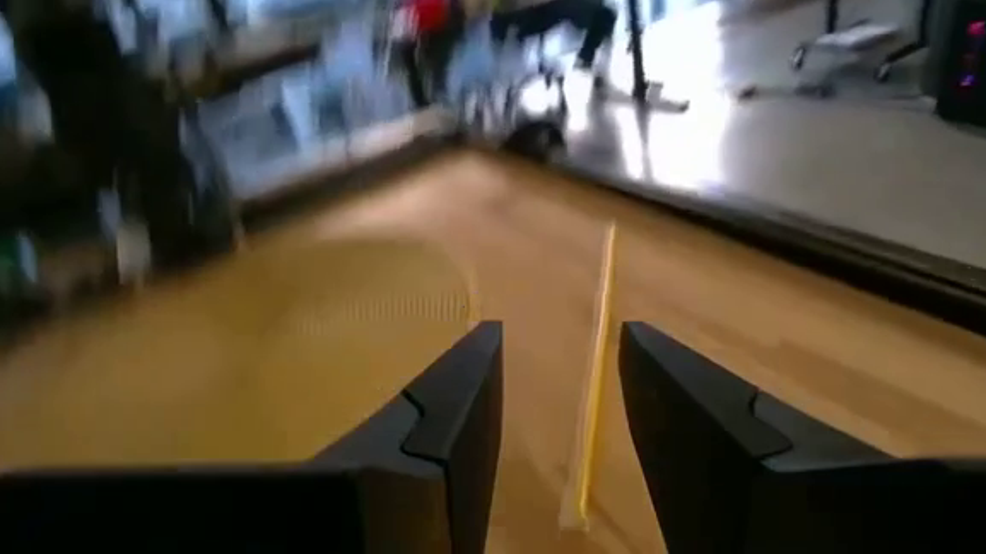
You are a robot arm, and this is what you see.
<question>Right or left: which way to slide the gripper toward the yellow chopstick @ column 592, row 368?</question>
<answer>Right</answer>
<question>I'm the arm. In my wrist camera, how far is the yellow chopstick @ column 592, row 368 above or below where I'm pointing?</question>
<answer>Down by 13.0 centimetres</answer>
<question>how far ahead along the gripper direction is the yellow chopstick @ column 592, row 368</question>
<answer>19.4 centimetres</answer>
